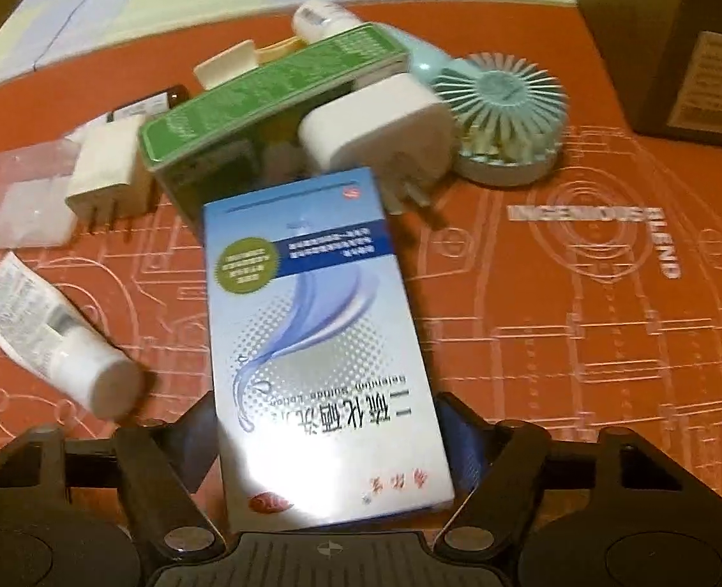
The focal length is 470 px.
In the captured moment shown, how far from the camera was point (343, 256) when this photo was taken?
0.451 ft

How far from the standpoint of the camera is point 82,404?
0.158 m

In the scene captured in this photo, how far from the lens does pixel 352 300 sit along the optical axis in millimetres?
132

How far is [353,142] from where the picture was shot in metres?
0.166

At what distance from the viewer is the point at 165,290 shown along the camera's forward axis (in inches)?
7.95

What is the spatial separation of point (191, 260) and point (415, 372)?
129 millimetres

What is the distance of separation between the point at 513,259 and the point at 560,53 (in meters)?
0.156

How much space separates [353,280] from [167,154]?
8.9 cm

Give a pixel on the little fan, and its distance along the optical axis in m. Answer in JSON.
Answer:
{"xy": [506, 107], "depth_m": 0.186}

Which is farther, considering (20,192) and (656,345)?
(20,192)

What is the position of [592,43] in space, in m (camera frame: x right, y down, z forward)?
(0.152, -0.159, 0.252)

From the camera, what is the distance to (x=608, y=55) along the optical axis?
0.762 ft

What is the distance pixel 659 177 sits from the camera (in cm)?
20.2

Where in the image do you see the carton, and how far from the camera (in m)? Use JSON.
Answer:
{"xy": [311, 331], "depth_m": 0.128}

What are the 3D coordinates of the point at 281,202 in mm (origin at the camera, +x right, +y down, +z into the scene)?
(-25, -28, 146)

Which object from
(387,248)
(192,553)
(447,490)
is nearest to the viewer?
(192,553)

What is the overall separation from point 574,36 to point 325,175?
22.0cm

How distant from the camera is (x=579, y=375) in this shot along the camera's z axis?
167 mm

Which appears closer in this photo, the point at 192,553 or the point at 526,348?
the point at 192,553
